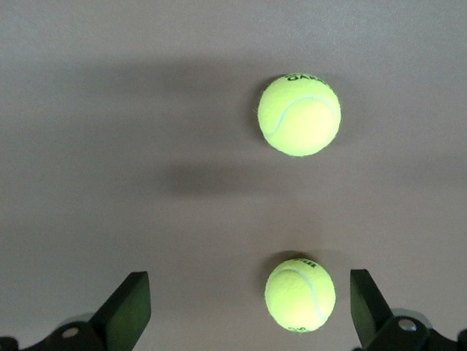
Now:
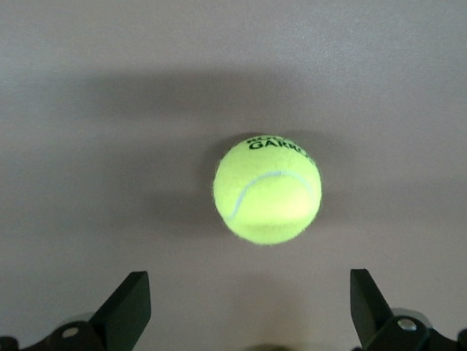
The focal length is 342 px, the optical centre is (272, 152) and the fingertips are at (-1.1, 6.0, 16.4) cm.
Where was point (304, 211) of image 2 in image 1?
[329, 127]
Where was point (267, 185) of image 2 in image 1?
[302, 106]
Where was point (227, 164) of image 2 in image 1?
[271, 92]
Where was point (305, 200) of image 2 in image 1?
[329, 118]
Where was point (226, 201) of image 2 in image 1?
[269, 119]
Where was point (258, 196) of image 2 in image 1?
[295, 113]
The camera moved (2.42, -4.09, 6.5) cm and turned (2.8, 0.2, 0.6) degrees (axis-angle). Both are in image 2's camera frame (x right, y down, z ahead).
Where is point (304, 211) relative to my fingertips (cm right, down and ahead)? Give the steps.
Match in image 1: (329, 127)
Lens distortion: small
Corrected for the turn = (329, 127) rotated by (-2.8, -0.2, -0.6) degrees = (327, 143)
Shift in y = 143 − 211 = -68 px
Pixels from centre = 143 − 152 = -9 px
Depth = (focal length × move down − pixels from centre × move ahead) / shift = (342 × (-4.09) − (-9) × 6.5) / (-68) = (-1398.78 − (-58.5)) / (-68) = -1340.28 / (-68) = 19.7 cm
Right of the camera = (x − centre x) × depth / focal length = (304 − 272) × 19.7 / 342 = 1.8 cm
Down from the camera = (y − centre y) × depth / focal length = (211 − 152) × 19.7 / 342 = 3.4 cm
From the fingertips = (right, down, depth) − fingertips = (1.8, 3.4, 19.7) − (-1.1, 6.0, 16.4) = (2.9, -2.6, 3.3) cm
Between the fingers? no
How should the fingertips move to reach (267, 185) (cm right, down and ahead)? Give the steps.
Match in image 1: (302, 106)
Lens distortion: small
Corrected for the turn = (302, 106) rotated by (-2.8, -0.2, -0.6) degrees = (300, 123)
Shift in y = 123 − 185 = -62 px
Pixels from centre = 123 − 152 = -29 px
Depth = (focal length × move down − pixels from centre × move ahead) / shift = (342 × (-4.09) − (-29) × 6.5) / (-62) = (-1398.78 − (-188.5)) / (-62) = -1210.28 / (-62) = 19.5 cm
Right of the camera = (x − centre x) × depth / focal length = (267 − 272) × 19.5 / 342 = -0.3 cm
Down from the camera = (y − centre y) × depth / focal length = (185 − 152) × 19.5 / 342 = 1.9 cm
From the fingertips = (right, down, depth) − fingertips = (-0.3, 1.9, 19.5) − (-1.1, 6.0, 16.4) = (0.8, -4.1, 3.1) cm
Between the fingers? no
